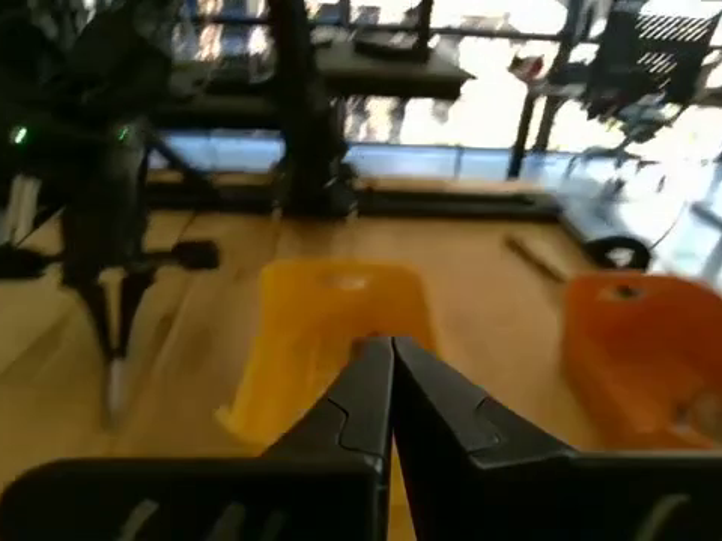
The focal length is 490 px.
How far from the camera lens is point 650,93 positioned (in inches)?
87.79

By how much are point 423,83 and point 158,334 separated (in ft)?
2.64

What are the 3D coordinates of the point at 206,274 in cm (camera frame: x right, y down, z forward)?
(-17.7, 0.4, 55.3)

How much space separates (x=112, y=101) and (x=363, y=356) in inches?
14.34

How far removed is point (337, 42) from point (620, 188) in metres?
2.83

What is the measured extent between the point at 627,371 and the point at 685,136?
147.84 inches

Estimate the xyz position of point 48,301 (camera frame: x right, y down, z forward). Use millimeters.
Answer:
(-320, 31, 487)

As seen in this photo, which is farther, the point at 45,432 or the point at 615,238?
the point at 615,238

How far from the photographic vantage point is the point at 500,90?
135.79 inches

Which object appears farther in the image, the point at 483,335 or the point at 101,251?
the point at 483,335

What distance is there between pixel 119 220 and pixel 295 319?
171mm

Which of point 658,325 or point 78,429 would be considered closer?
point 78,429

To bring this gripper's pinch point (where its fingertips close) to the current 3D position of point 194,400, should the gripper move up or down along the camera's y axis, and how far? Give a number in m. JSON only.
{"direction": "down", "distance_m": 0.086}

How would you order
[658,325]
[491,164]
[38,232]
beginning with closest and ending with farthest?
[658,325]
[38,232]
[491,164]

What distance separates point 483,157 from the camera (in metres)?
3.59

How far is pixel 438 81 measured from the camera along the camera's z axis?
1.04 metres

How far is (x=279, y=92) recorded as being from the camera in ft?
2.06

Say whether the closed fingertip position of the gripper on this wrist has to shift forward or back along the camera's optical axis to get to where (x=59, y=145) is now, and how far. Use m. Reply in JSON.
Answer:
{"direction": "forward", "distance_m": 0.230}

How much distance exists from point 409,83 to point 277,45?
0.50m

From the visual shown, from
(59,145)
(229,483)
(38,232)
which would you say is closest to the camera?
(229,483)

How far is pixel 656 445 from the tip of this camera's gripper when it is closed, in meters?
0.29

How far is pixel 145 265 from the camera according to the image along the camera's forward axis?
405 millimetres

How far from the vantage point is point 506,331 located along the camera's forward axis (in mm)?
500

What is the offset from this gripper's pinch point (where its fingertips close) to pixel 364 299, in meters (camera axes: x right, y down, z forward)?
(-0.005, 0.008, 0.341)

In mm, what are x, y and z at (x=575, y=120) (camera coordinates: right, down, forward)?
(1512, -1059, 3472)

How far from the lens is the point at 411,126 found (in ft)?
11.83

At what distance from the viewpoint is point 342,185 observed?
716 mm
